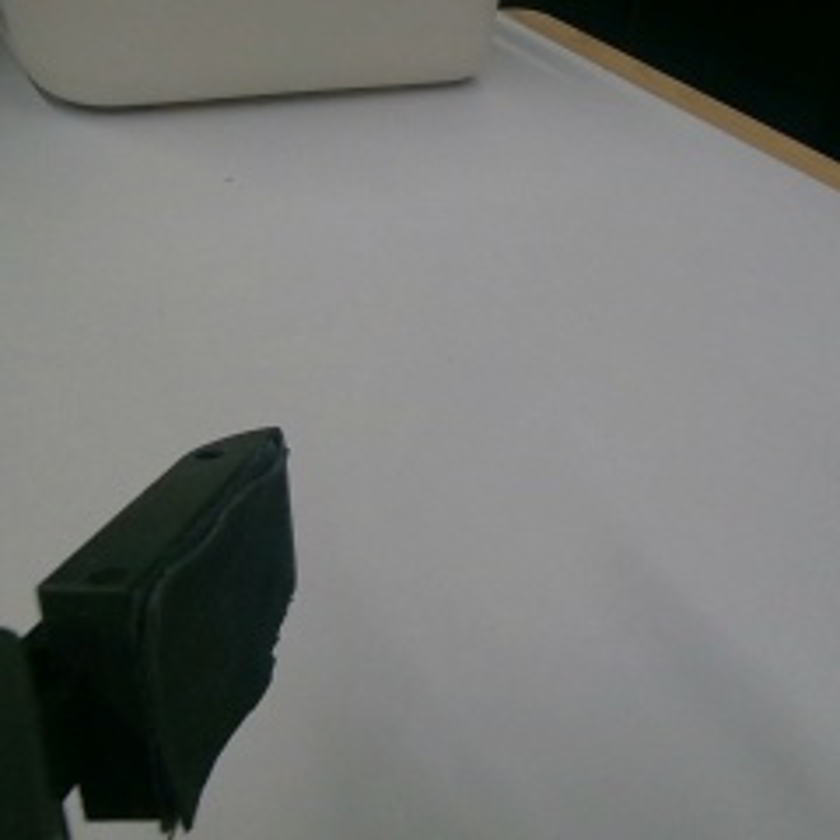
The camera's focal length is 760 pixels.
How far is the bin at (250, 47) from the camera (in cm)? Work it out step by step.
Real size ~ 23.2 cm
Opposite edges: (15, 54), (488, 54)
Apparent size = 488 - 15 = 473 px
Distance from the camera = focal length * real size / apparent size = 760 * 23.2 / 473 = 37.3 cm
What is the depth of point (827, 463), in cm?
24.5
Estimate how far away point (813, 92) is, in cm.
138.4
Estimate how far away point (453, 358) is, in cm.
25.3
